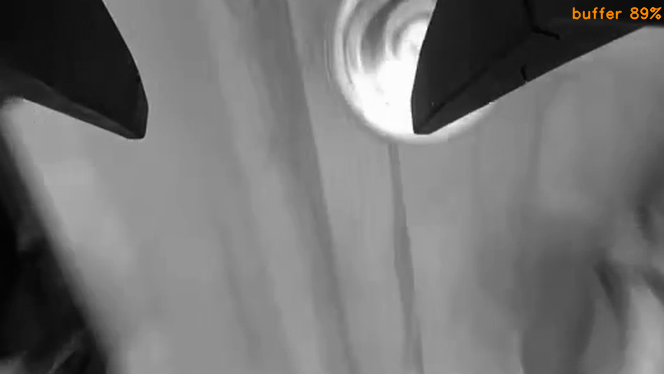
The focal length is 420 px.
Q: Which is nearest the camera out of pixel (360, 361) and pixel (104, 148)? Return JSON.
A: {"value": "pixel (104, 148)"}
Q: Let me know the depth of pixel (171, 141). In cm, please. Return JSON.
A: {"value_cm": 25.8}
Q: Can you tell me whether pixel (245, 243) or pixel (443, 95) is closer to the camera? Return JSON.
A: {"value": "pixel (443, 95)"}
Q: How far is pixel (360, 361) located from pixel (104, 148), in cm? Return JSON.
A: {"value_cm": 23.2}
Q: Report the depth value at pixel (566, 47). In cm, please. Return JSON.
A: {"value_cm": 6.4}
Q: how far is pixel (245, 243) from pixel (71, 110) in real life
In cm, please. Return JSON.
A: {"value_cm": 20.5}
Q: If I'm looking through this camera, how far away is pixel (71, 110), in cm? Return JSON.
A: {"value_cm": 8.4}
